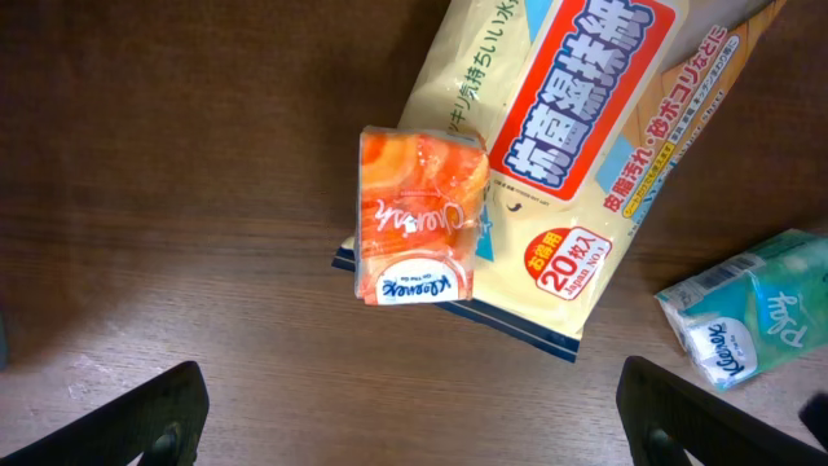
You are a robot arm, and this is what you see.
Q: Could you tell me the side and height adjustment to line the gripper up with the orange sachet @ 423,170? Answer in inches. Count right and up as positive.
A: (+0.2, +0.8)
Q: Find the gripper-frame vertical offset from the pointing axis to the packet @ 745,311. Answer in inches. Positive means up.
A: -1.9
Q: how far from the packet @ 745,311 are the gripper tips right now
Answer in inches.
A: 7.5
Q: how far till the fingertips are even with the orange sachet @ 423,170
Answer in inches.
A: 3.7
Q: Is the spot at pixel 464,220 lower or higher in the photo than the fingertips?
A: higher
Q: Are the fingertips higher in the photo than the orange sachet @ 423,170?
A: no
